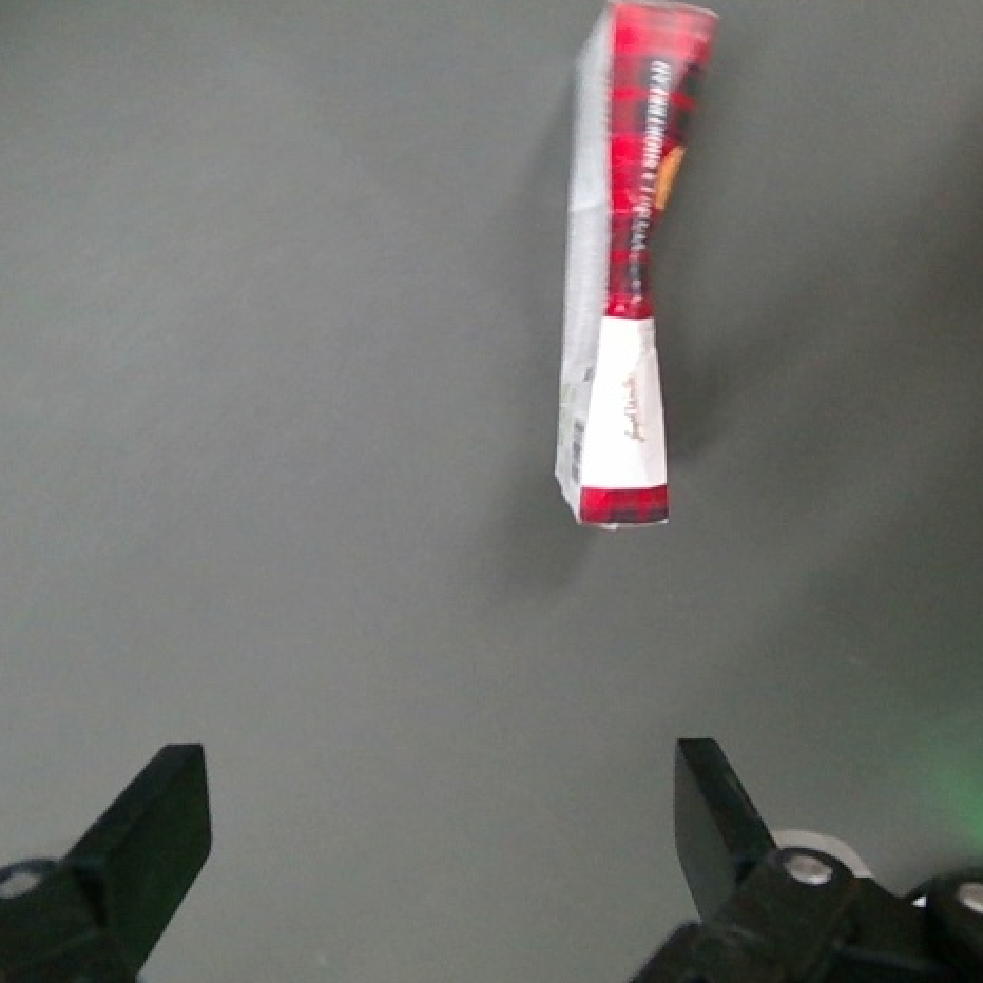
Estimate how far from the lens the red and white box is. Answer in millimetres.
That's 309 millimeters.
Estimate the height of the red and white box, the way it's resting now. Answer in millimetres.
Its top is 112 millimeters up.
